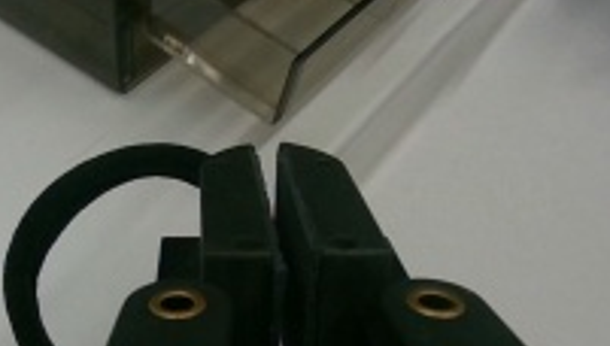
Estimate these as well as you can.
greater camera distance (point (584, 62), point (596, 247)): Point (584, 62).
point (350, 28) z distance from camera: 24.0 cm.
point (569, 289) rearward offset from point (107, 305): 3.8 cm.
point (493, 292) depth from viewpoint: 24.0 cm.
distance between point (350, 28) and point (13, 1): 14.7 cm.
measured depth of point (13, 1): 27.6 cm.
point (569, 289)–point (107, 305) distance: 16.3 cm.
Distance (point (596, 247), point (493, 292)): 5.1 cm.
